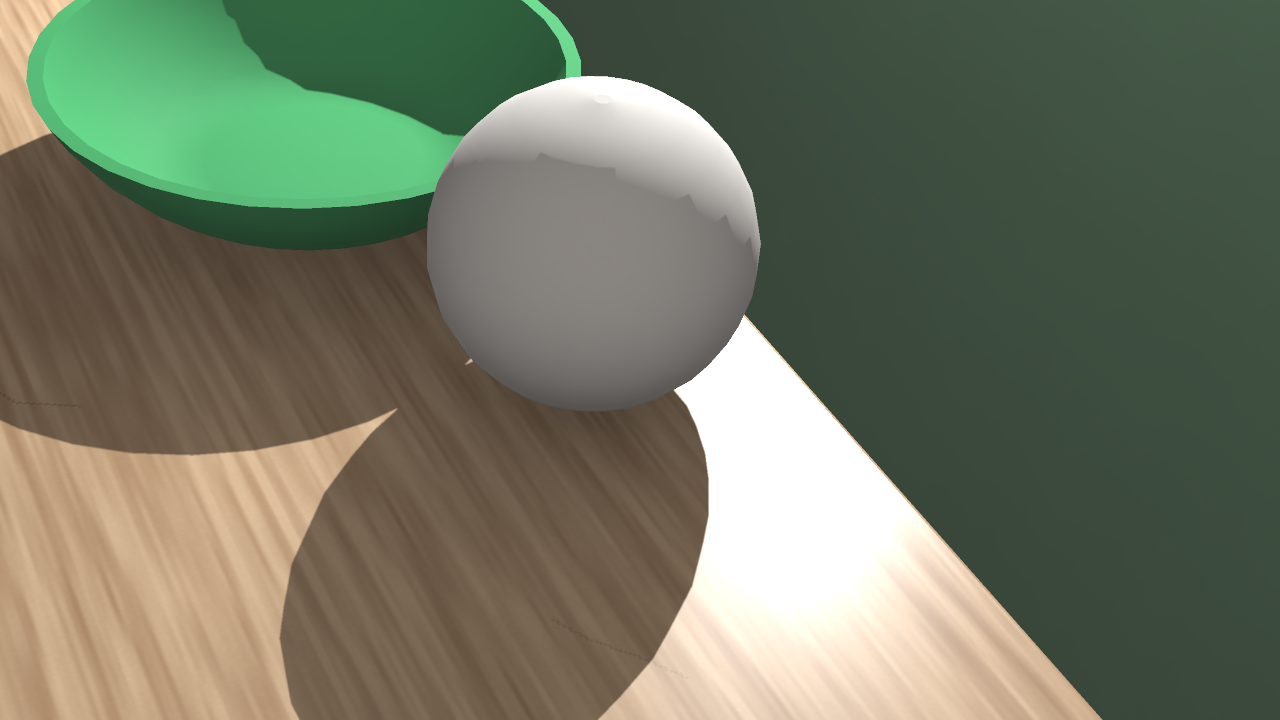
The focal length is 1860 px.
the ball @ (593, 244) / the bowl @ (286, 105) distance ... 13.0 cm.
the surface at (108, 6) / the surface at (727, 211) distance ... 15.5 cm.
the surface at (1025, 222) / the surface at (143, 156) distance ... 45.3 cm.
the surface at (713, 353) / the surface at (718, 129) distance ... 66.5 cm.
